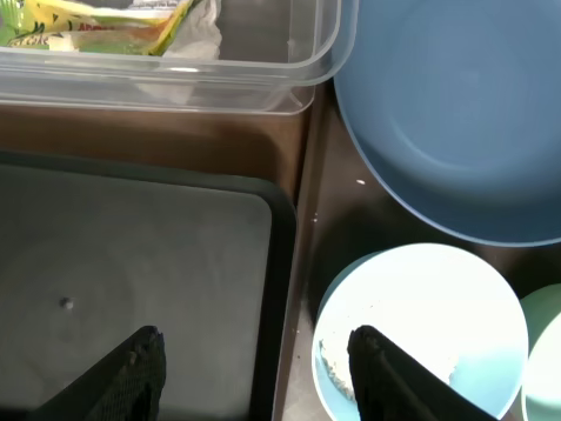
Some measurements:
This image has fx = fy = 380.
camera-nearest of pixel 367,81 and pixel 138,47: pixel 138,47
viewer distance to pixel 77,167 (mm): 226
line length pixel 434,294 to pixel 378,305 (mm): 37
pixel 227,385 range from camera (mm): 247
